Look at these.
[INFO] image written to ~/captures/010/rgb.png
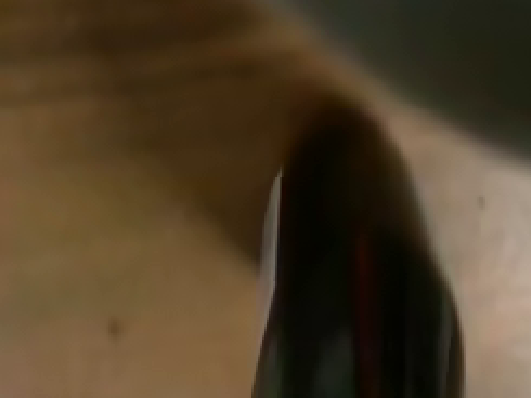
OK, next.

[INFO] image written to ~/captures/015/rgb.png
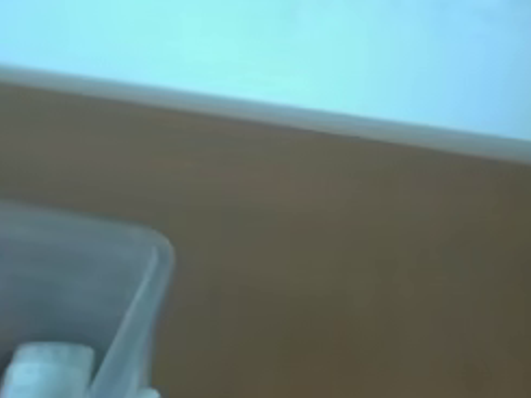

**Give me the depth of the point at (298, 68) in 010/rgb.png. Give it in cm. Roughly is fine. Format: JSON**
{"result_cm": 15}

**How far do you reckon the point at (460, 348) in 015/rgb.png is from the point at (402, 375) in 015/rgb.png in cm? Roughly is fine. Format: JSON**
{"result_cm": 5}

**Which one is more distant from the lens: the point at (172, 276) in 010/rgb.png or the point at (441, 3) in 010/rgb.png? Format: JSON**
{"result": "point at (172, 276) in 010/rgb.png"}

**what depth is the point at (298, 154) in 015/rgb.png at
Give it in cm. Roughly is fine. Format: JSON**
{"result_cm": 59}

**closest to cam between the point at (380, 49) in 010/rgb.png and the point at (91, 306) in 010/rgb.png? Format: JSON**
{"result": "point at (380, 49) in 010/rgb.png"}

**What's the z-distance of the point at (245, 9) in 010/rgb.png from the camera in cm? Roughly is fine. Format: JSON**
{"result_cm": 14}

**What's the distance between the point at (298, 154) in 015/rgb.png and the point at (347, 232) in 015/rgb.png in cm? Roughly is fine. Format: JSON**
{"result_cm": 11}

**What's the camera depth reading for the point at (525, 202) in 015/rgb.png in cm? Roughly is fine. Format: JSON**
{"result_cm": 55}

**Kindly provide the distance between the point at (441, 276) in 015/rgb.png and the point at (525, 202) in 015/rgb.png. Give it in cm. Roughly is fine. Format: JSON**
{"result_cm": 13}

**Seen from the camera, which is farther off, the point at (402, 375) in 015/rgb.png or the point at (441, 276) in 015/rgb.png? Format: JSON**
{"result": "point at (441, 276) in 015/rgb.png"}

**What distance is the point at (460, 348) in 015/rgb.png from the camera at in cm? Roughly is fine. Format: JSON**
{"result_cm": 41}

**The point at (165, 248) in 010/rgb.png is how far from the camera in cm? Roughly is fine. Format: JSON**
{"result_cm": 18}

